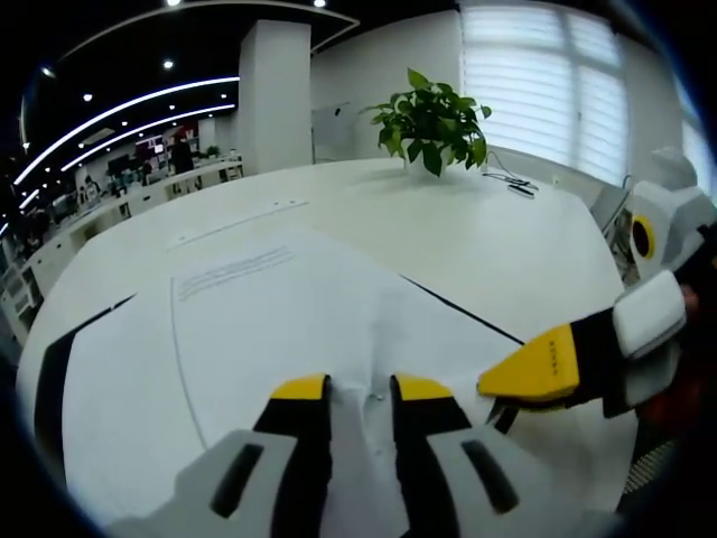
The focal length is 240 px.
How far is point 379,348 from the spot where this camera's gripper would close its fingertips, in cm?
2.4

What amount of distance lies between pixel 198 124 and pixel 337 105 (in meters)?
4.881

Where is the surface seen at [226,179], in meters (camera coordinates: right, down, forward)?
(-2.766, -1.829, 4.041)

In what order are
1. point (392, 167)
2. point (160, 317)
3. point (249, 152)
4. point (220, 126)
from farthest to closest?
point (220, 126)
point (249, 152)
point (392, 167)
point (160, 317)

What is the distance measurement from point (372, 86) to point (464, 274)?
3113 mm

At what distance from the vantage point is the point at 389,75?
83.02 inches

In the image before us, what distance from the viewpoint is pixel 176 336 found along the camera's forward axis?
0.134 meters

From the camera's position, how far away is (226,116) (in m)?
4.875

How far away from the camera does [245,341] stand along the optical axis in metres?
0.138

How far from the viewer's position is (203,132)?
466.8 cm

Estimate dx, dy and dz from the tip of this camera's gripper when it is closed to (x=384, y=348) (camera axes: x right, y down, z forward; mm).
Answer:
(11, -11, 21)

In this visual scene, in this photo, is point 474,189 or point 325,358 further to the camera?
point 474,189

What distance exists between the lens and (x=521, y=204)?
51.3cm

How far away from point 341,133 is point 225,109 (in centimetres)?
483.2

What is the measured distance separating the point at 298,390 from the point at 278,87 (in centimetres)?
295.2

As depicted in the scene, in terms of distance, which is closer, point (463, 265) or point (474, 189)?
point (463, 265)

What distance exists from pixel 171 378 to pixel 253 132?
2.751 meters

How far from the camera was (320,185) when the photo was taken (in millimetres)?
588

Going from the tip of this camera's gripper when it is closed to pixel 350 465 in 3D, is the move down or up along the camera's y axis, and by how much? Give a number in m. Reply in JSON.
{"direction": "down", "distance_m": 0.028}

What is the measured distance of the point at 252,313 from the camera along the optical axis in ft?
0.532

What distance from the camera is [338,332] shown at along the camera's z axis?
0.486 ft

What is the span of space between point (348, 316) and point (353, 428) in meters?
0.080

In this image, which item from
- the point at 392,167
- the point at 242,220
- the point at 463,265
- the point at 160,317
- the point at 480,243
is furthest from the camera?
the point at 392,167

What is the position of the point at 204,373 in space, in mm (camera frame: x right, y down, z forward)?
(-98, 65, 112)

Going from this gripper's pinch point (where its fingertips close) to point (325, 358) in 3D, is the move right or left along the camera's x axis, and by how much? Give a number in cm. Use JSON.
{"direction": "left", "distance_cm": 2.4}

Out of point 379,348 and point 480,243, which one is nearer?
point 379,348

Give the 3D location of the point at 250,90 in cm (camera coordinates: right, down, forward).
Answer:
(-124.6, -200.8, 186.2)
